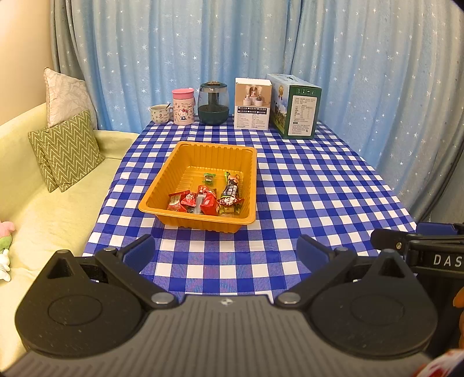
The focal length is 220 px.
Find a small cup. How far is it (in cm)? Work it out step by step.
Location: (159, 114)
Edges: (150, 116), (172, 111)
Apparent span = sqrt((172 - 150)^2 + (116 - 111)^2) = 23 px
Physical span ≈ 9.2 cm
Depth = focal length * physical span / apparent span = 220 * 9.2 / 23 = 88.0 cm
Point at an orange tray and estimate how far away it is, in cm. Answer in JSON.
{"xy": [162, 186], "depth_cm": 46.0}
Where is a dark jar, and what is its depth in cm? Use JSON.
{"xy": [213, 107], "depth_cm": 82.2}
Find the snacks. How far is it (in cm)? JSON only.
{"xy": [207, 197], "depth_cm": 45.3}
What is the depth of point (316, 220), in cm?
45.4
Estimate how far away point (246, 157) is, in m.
0.574
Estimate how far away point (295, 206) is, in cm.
49.1
